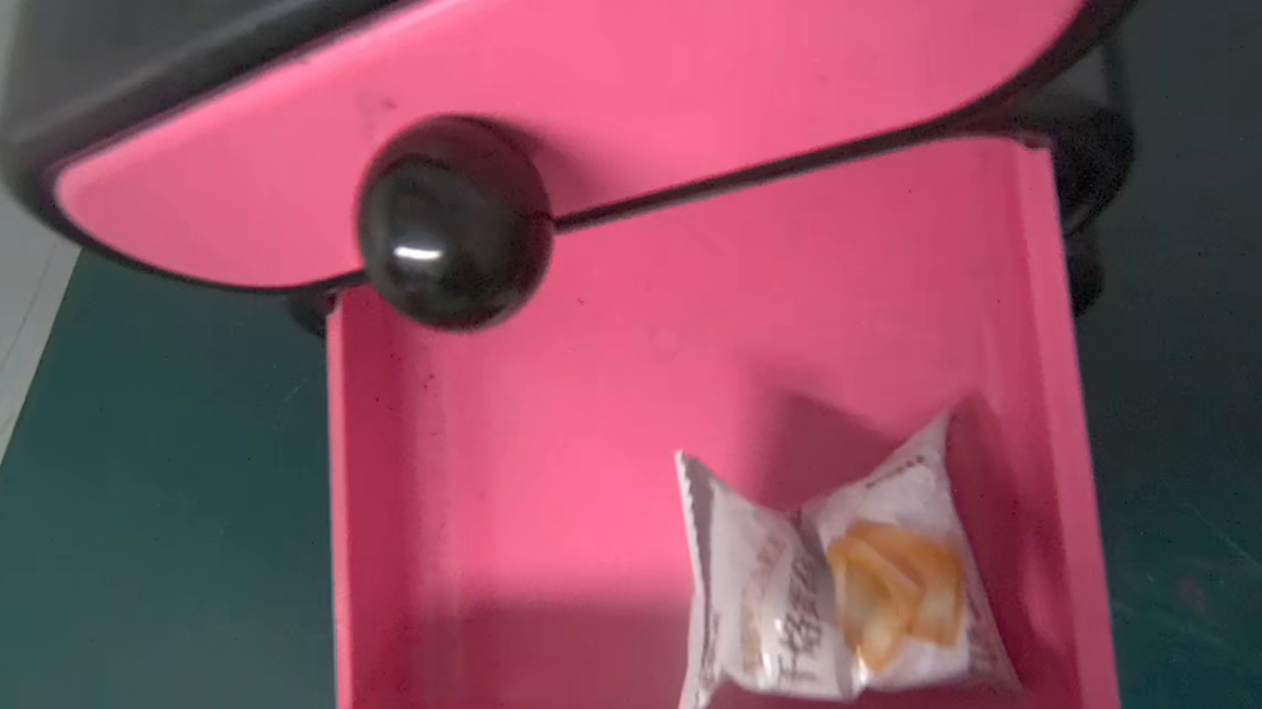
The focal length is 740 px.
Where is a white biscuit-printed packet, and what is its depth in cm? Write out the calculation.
Pixel: (842, 605)
Edge pixels: (692, 603), (966, 543)
Span in the image = sqrt((966 - 692)**2 + (603 - 543)**2) = 280 px
True span ~ 5.1 cm
Depth = focal length * true span / span in the image = 740 * 5.1 / 280 = 13.5 cm
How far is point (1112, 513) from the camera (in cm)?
20.0
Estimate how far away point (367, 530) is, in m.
0.185
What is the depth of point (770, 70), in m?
0.099
